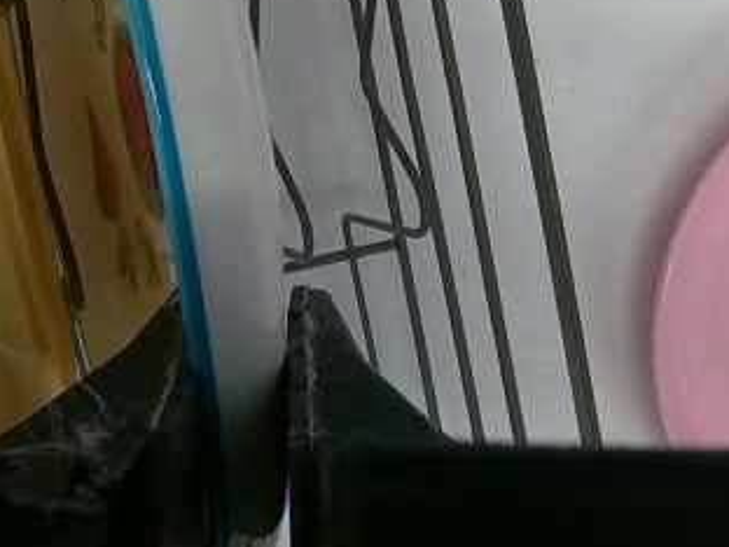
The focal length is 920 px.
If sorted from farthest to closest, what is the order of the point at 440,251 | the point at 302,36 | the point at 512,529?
the point at 440,251, the point at 302,36, the point at 512,529

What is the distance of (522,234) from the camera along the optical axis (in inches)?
12.59

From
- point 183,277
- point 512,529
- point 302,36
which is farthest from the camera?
point 302,36

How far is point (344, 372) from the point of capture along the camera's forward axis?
102mm

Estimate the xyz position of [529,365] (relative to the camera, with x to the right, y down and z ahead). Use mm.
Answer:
(57, 32, 329)

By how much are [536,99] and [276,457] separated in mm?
212

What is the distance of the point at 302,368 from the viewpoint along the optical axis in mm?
104

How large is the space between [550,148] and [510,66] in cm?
3.1

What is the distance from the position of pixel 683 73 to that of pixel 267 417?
0.255 meters

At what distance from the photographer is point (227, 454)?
10.7cm

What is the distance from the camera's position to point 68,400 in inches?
3.61

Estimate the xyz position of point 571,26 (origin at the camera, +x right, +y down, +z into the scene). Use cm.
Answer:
(6.9, -8.3, 30.8)

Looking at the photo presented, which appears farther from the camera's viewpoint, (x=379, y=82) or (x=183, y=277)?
(x=379, y=82)

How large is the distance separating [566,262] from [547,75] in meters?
0.064

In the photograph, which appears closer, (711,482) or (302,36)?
(711,482)

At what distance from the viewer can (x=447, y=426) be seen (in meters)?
0.329

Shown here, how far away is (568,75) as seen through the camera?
0.311 m

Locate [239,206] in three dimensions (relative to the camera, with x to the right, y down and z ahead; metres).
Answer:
(-0.014, -0.007, 0.101)

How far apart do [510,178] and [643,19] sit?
0.229 ft

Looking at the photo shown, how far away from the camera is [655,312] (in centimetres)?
32.5

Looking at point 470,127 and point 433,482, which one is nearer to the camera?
point 433,482

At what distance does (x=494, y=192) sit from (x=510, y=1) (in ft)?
0.211

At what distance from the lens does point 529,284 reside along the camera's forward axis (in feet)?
1.061
